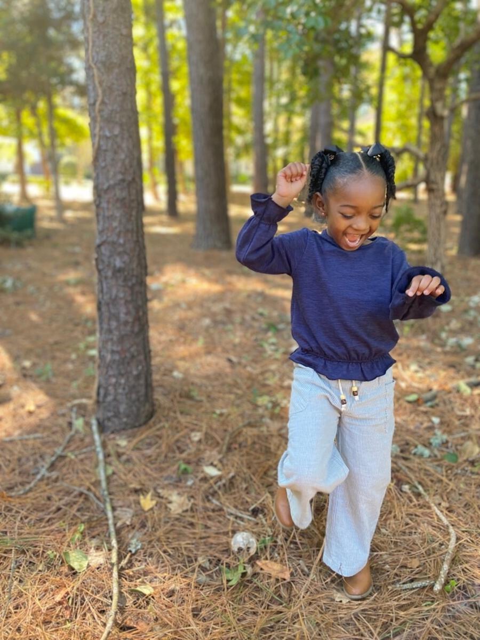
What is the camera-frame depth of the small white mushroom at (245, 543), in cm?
231.4
